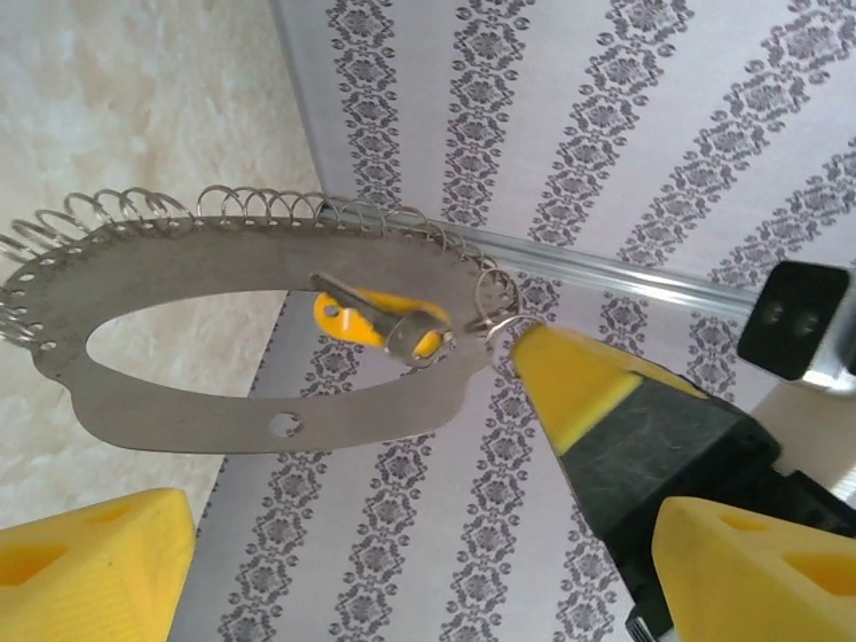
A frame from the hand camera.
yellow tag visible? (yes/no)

Yes

